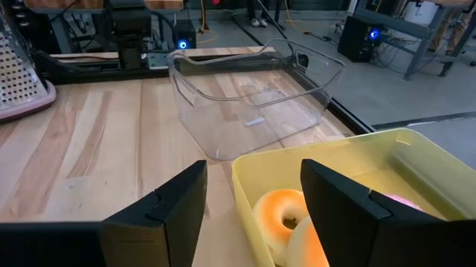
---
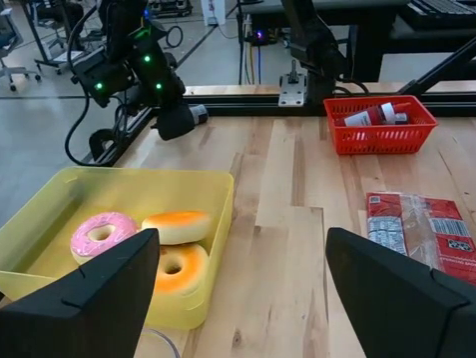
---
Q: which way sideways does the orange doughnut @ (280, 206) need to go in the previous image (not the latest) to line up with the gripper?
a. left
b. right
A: a. left
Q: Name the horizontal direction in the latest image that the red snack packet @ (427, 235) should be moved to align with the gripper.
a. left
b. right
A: a. left
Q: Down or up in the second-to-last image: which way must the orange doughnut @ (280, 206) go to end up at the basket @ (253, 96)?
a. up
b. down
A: a. up
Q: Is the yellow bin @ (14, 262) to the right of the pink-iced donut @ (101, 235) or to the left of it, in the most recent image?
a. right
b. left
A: b. left
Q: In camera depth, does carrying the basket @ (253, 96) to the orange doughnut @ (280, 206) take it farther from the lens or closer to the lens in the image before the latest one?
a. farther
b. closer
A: b. closer
